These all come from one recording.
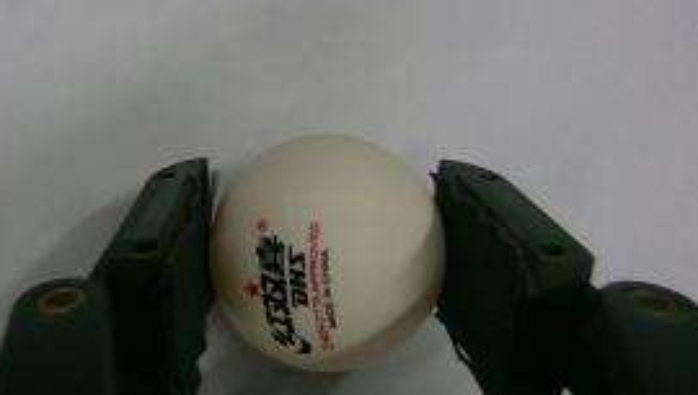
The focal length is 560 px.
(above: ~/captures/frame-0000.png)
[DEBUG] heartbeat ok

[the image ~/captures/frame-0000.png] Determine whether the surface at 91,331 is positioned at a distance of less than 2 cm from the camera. no
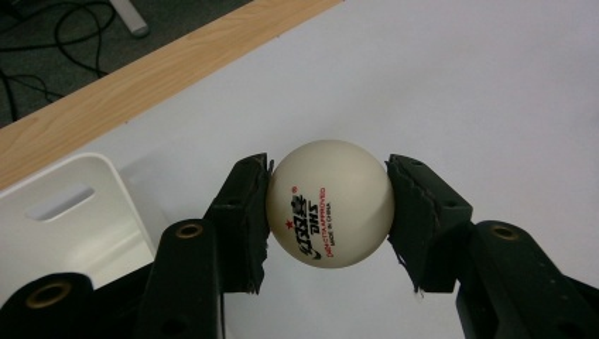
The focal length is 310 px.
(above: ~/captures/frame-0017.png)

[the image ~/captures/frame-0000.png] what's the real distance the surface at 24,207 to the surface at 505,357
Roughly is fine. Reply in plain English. They're about 9 cm apart.
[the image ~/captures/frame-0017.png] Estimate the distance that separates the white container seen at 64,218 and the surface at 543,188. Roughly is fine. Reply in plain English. Roughly 41 cm in a straight line.
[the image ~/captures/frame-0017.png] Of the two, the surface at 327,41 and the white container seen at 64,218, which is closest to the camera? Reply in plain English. the white container seen at 64,218
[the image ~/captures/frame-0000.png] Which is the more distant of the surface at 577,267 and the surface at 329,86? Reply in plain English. The more distant is the surface at 329,86.
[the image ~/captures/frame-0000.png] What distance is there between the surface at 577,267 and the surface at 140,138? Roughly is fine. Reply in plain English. 9 cm or so.
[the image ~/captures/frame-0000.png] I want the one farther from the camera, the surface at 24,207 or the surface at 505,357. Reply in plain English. the surface at 24,207
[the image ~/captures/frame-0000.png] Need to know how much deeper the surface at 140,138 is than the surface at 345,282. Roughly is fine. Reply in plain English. Roughly 4 cm.
